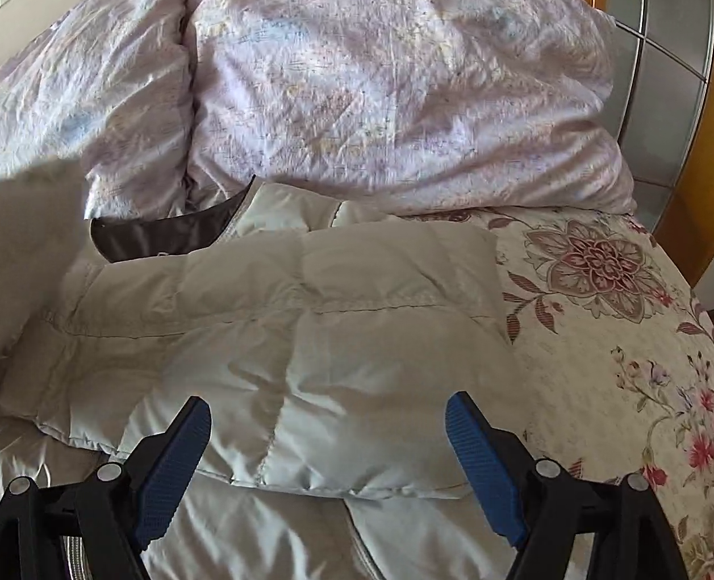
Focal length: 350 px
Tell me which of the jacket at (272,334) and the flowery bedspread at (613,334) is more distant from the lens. the flowery bedspread
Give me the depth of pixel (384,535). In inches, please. about 5.2 in
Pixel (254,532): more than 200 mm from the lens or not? no
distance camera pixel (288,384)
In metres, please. about 0.158 m
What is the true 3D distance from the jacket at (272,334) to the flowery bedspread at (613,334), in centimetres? about 28.4 cm
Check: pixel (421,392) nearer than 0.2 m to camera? yes
